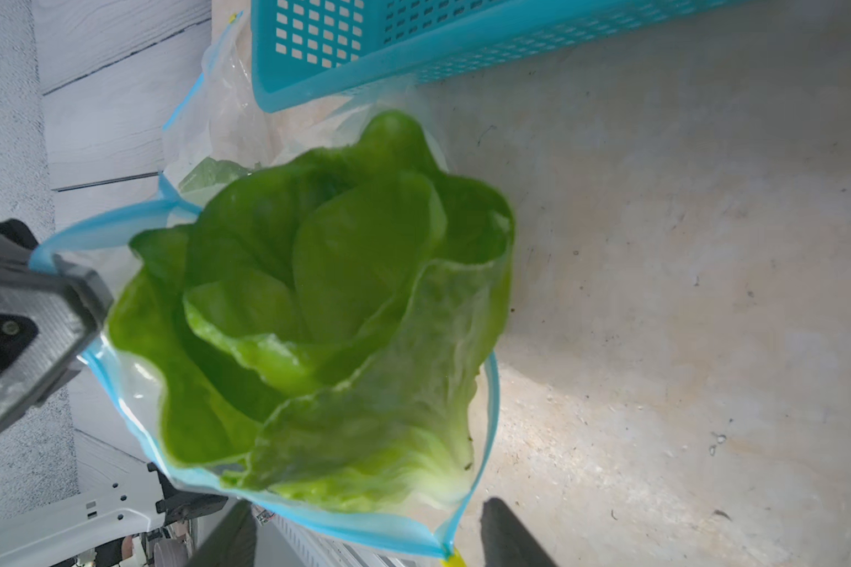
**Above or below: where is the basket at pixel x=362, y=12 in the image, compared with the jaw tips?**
In the image, the basket at pixel x=362, y=12 is above the jaw tips.

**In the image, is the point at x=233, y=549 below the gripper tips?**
Yes.

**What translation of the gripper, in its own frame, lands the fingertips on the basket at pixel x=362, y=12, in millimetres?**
Relative to the gripper's fingertips, the basket at pixel x=362, y=12 is positioned 12 millimeters to the left, 151 millimeters up and 335 millimeters forward.

